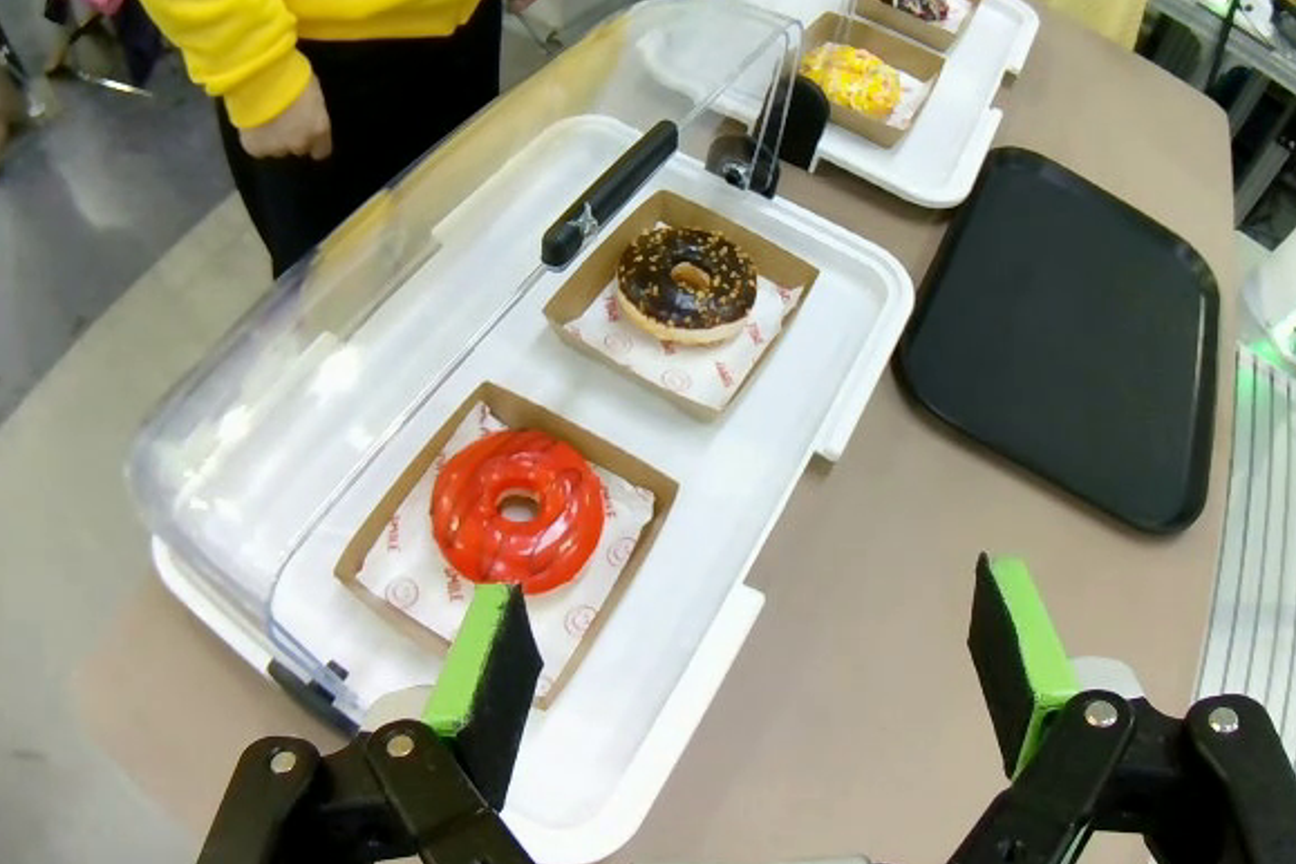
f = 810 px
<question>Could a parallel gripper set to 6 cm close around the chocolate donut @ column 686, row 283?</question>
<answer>no</answer>
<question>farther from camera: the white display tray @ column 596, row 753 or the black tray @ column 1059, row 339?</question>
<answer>the black tray</answer>
